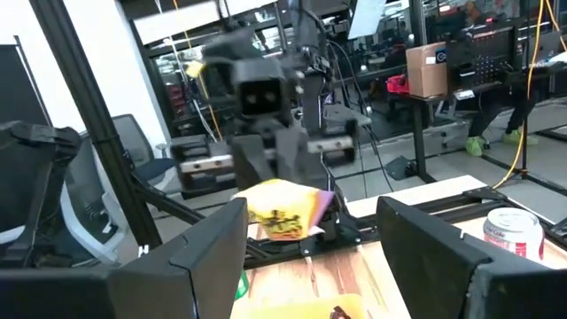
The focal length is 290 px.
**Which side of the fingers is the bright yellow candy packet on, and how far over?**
left by 0.011 meters

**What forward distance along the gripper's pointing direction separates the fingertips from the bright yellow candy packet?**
0.070 meters

